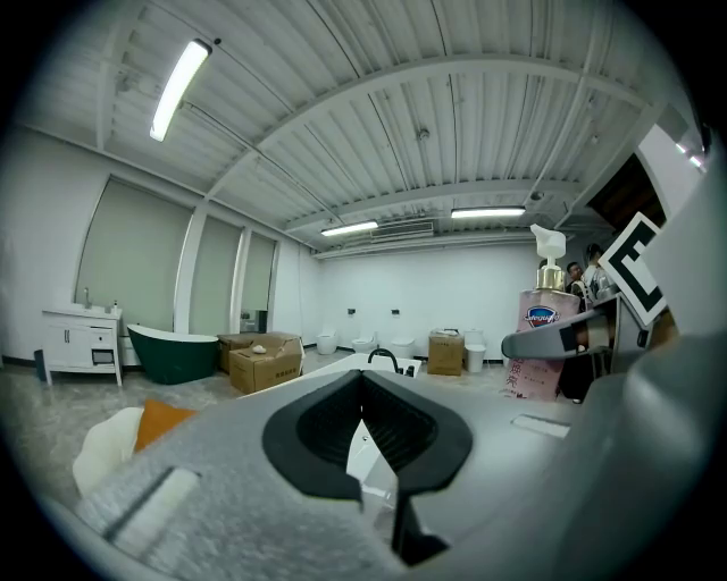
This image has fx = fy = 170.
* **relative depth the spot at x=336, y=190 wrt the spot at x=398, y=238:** -1.07 m
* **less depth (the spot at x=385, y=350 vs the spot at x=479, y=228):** The spot at x=385, y=350
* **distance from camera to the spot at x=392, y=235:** 3.54 m
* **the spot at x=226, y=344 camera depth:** 2.01 m
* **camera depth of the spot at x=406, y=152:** 1.73 m
